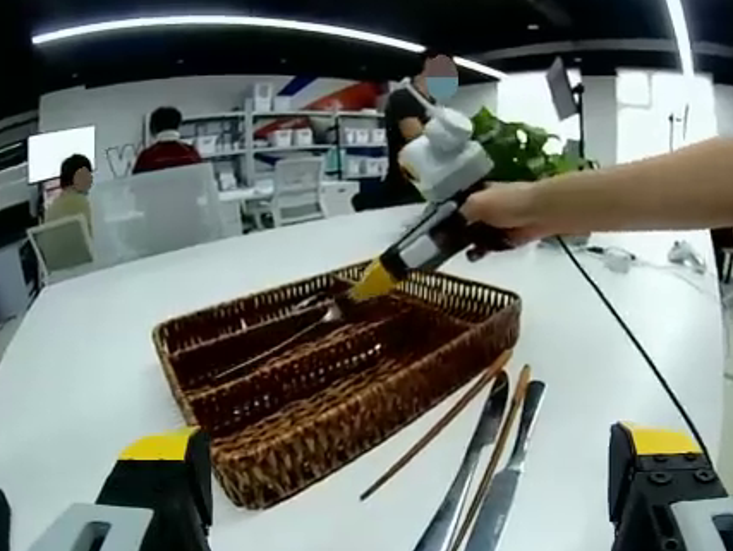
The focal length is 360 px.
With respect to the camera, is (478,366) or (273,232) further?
(273,232)

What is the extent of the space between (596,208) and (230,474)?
0.346 metres

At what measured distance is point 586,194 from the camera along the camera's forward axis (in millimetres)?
272

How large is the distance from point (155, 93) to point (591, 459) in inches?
199.20

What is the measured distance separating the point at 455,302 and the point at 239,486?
344 mm

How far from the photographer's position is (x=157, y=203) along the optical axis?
99.4cm

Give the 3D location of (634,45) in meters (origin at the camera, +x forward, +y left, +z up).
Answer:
(2.878, -3.226, 2.895)

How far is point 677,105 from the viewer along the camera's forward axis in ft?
10.232

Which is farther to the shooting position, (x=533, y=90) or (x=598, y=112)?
(x=533, y=90)

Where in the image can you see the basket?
[328, 405]

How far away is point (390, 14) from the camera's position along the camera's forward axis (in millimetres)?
3203

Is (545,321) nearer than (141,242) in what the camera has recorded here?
Yes

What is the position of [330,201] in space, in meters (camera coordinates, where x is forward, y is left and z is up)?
(3.046, 0.310, 0.626)

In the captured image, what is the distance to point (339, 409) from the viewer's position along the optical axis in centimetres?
22.3

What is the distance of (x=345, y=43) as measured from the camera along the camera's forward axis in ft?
13.274

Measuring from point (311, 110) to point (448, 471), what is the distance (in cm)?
489.9

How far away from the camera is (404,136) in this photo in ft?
5.038

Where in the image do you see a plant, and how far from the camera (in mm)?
(520,145), 669 mm

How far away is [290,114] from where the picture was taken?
4360 mm
